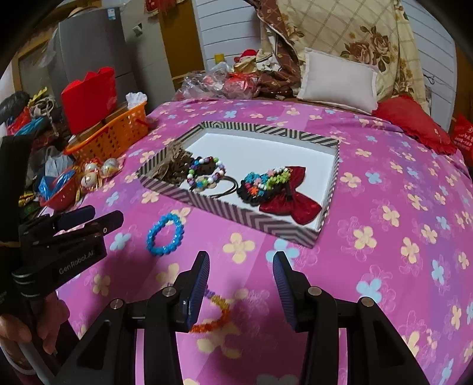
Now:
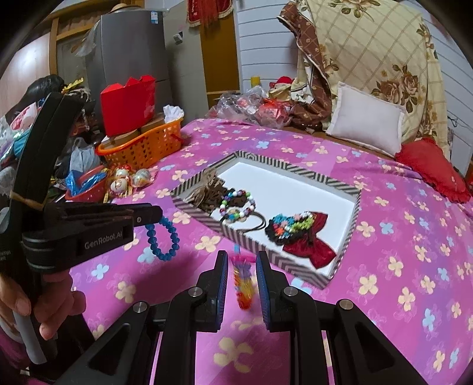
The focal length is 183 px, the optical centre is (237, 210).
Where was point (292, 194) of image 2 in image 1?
[265, 154]
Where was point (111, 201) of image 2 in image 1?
[83, 200]
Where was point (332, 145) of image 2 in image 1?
[303, 106]
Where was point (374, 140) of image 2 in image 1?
[348, 100]
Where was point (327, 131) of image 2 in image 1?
[298, 96]
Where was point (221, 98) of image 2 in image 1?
[185, 79]
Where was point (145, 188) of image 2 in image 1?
[115, 177]
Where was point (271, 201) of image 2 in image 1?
[242, 162]
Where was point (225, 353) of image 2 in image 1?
[209, 337]
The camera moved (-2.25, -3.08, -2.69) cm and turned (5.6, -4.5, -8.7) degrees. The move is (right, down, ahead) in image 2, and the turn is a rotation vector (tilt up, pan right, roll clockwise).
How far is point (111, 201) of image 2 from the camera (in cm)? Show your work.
Same point in image 1: (83, 200)
Lens distortion: too large to triangulate
Depth ≈ 41.7 cm
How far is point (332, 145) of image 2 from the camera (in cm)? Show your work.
Same point in image 1: (303, 106)
Lens distortion: too large to triangulate
Depth ≈ 58.0 cm
